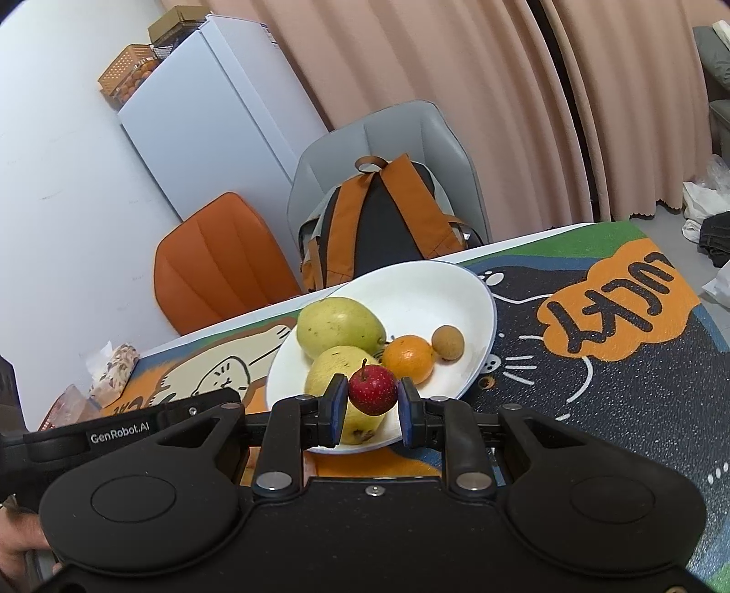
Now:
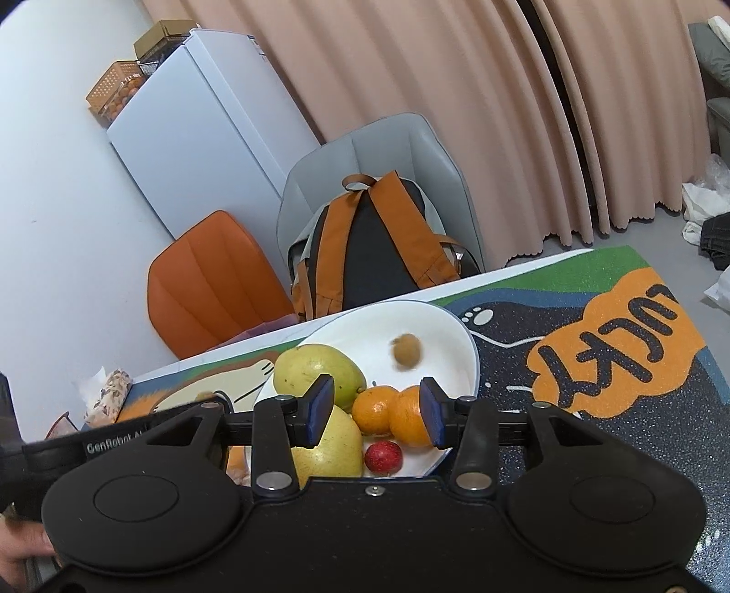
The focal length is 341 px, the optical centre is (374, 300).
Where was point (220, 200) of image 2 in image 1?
[229, 182]
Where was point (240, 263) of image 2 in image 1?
[249, 244]
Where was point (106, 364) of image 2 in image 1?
[113, 338]
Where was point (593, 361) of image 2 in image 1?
[598, 314]
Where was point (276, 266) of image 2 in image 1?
[284, 246]
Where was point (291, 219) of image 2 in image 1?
[302, 199]
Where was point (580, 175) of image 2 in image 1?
[582, 170]
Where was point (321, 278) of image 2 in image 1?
[333, 254]
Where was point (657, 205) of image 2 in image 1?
[658, 203]
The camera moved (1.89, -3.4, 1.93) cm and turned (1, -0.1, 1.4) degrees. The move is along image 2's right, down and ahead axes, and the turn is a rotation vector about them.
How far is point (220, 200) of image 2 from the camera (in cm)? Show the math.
In image 1: (229, 182)
Lens distortion: too large to triangulate
Depth by eye ~ 99.1 cm
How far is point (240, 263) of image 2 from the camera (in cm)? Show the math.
In image 1: (249, 244)
Lens distortion: too large to triangulate
Depth by eye ~ 98.2 cm
